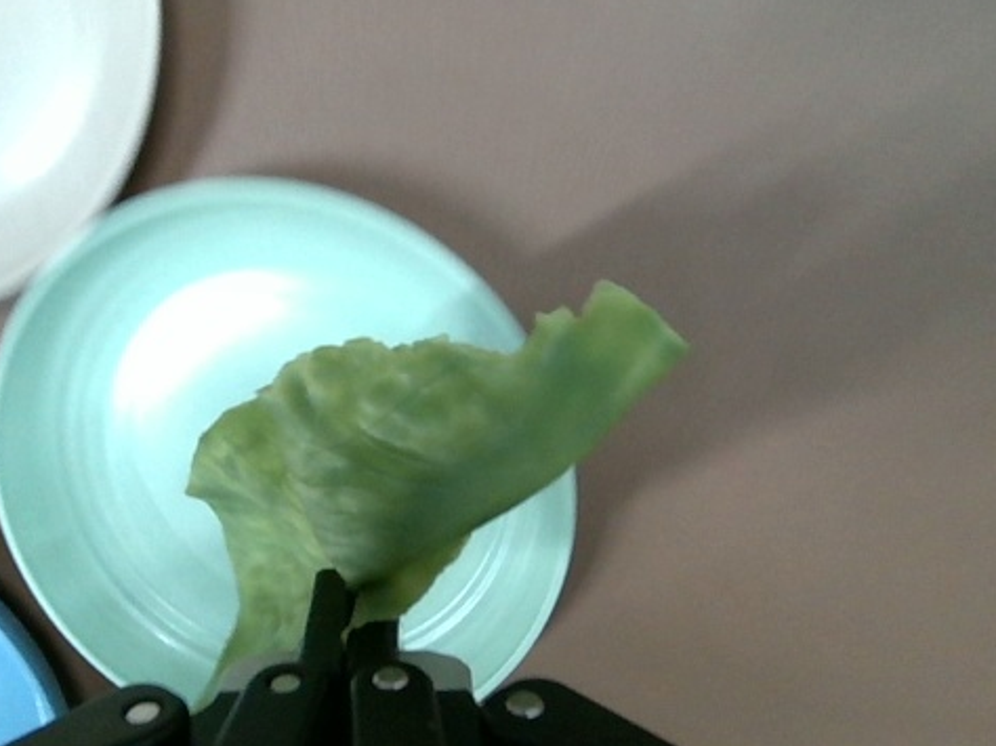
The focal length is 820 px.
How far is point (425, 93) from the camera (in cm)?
25.8
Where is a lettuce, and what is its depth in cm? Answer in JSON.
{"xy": [377, 452], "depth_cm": 14.9}
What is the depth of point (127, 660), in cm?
29.4
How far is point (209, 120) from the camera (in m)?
0.27
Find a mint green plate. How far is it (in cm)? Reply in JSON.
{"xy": [171, 312], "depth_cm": 27.7}
